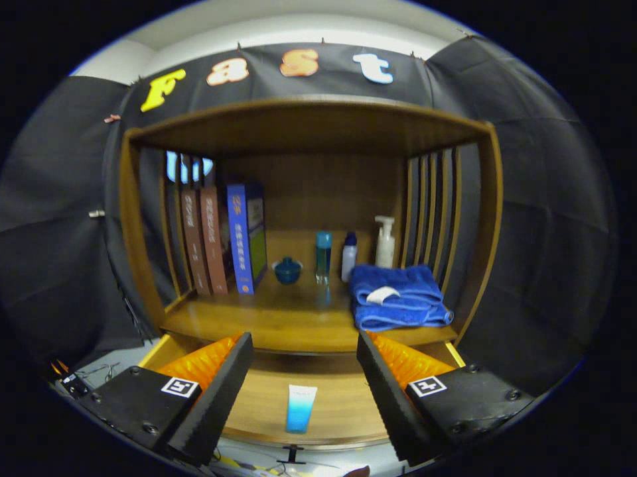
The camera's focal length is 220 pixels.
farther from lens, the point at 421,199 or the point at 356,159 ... the point at 356,159
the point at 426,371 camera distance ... 7.6 cm
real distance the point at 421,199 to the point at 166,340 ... 62.0 cm
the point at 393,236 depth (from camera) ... 58.6 cm
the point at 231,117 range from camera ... 23.0 cm
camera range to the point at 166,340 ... 26.5 cm
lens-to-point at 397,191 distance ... 56.9 cm
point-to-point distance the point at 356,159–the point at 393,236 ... 26.1 cm
